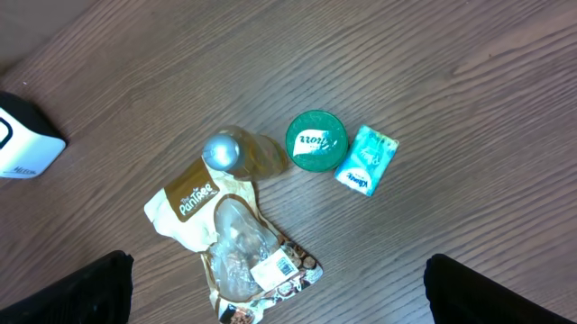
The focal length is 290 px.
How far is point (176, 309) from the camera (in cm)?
42.2
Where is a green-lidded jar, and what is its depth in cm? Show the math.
Location: (317, 139)
Edges: (286, 140), (347, 140)
Apparent size = 347 - 286 = 61 px
Physical size ≈ 6.3 cm
Depth = focal length · physical size / apparent size = 290 · 6.3 / 61 = 30.0 cm
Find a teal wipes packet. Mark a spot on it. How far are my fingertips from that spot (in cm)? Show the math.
Where the fingertips would meet: at (285, 268), depth ≈ 9.5 cm
Teal wipes packet: at (359, 172), depth ≈ 35.2 cm
Ahead = object depth - fingertip depth = 35.2 - 9.5 = 25.7 cm
Right of the fingertips ≈ 8.8 cm
Down from the fingertips ≈ -2.1 cm
Total distance = √(ahead² + right² + down²) = √(25.7² + 8.8² + (-2.1)²) = 27.2 cm
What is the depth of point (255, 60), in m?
0.41
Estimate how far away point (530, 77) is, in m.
0.34
